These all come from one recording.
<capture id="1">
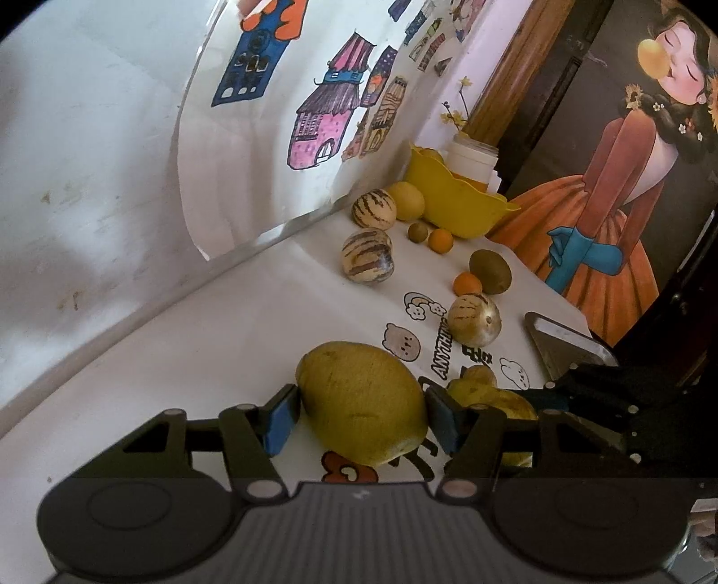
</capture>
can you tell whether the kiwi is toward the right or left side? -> Right
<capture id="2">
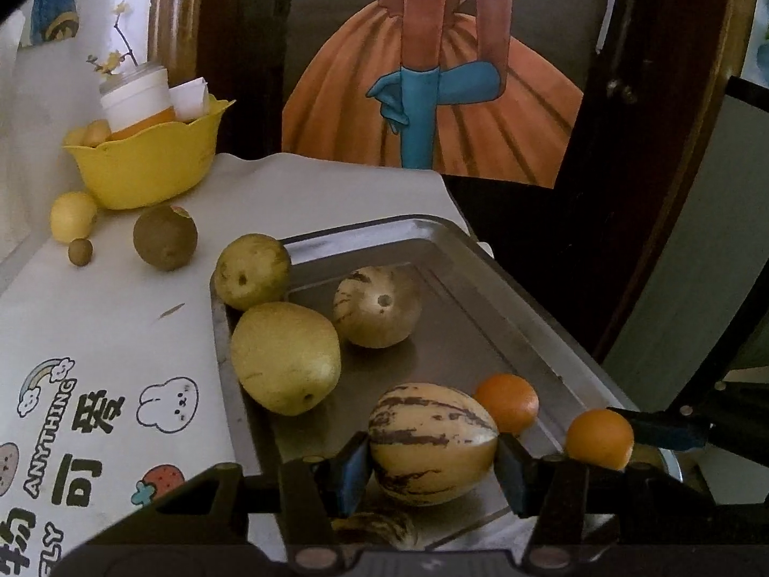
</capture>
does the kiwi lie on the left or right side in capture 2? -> Left
